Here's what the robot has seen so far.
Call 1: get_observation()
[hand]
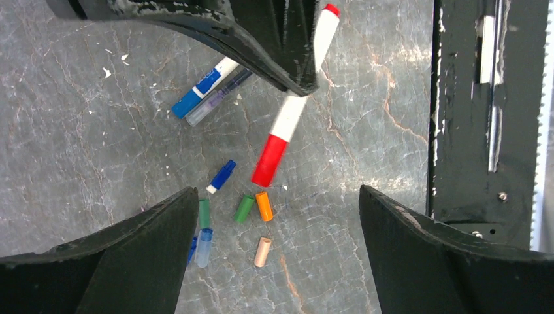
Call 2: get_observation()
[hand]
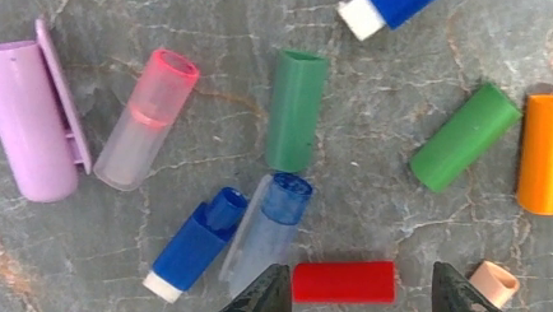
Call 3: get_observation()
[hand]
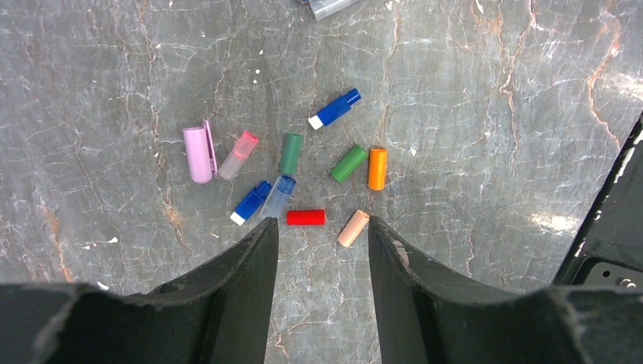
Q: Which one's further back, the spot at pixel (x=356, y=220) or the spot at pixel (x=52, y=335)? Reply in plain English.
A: Looks like the spot at pixel (x=356, y=220).
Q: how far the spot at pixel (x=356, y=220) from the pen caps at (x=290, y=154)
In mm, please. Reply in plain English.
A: Looks like 75 mm.
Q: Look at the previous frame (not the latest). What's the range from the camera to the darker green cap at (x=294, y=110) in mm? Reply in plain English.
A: Looks like 141 mm.
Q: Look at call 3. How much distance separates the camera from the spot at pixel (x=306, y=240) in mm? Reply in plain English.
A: About 275 mm from the camera.
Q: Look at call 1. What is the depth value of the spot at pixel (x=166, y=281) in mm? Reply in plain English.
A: I'd say 108 mm.
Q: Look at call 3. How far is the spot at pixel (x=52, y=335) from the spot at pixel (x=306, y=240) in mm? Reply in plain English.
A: My estimate is 245 mm.
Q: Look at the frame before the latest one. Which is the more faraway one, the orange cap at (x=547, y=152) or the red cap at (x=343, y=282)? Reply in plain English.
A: The red cap, it's more distant.
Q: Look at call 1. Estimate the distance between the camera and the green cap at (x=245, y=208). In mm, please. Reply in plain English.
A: I'd estimate 307 mm.
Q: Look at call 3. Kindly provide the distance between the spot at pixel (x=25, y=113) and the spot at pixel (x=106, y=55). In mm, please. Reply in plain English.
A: 79 mm or so.
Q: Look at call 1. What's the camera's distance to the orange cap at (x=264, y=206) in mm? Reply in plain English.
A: Its depth is about 308 mm.
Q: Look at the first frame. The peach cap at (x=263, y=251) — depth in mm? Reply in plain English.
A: 312 mm from the camera.
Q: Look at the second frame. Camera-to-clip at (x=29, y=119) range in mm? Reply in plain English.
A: Somewhere near 146 mm.
